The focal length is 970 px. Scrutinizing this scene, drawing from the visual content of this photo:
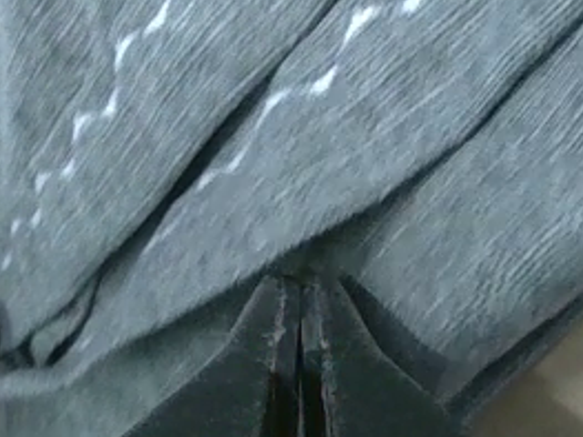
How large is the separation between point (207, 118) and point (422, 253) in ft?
0.15

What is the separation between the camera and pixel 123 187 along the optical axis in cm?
16.9

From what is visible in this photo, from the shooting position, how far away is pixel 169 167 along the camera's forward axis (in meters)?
0.16

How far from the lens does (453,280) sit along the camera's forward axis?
4.74 inches

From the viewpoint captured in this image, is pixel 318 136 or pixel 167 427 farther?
pixel 318 136

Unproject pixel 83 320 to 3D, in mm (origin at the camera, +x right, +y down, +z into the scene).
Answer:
(-42, 20, 194)

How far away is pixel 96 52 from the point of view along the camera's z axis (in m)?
0.17

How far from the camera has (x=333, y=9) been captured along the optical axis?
0.13m

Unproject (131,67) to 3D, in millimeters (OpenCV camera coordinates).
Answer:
(-27, -25, 161)

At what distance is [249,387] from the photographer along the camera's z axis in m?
0.10

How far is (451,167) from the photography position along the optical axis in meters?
0.12

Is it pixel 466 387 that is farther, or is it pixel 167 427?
pixel 466 387

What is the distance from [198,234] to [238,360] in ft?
0.17

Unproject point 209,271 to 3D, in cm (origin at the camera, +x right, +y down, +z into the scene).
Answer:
(-1.3, 0.8, 15.4)

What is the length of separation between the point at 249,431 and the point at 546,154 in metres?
0.05

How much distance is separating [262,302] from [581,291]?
4.1 cm

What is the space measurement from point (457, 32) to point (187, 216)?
60 millimetres

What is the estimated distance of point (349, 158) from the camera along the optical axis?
131mm

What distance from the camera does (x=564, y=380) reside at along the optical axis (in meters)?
0.13
